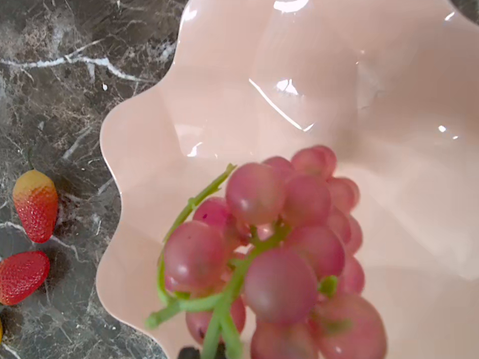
the strawberry near (x=34, y=191) grasp width:
0.036 m
the strawberry near (x=34, y=191) z-depth:
0.296 m
the strawberry near (x=34, y=191) length estimate:
0.059 m
the fruit bowl depth (from camera):
0.167 m
